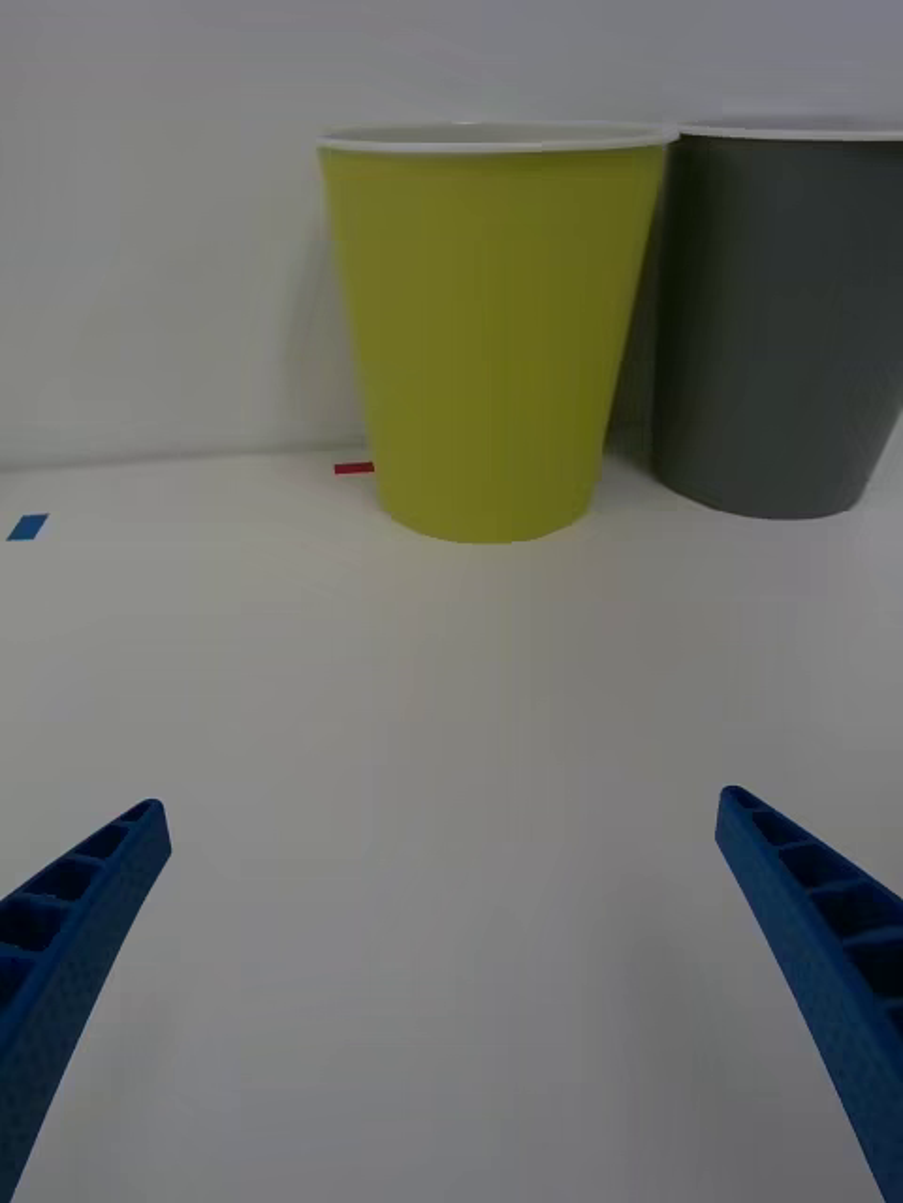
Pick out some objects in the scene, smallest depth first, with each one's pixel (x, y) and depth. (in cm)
- yellow paper cup: [490, 271]; 38.0 cm
- dark gray paper cup: [779, 380]; 45.4 cm

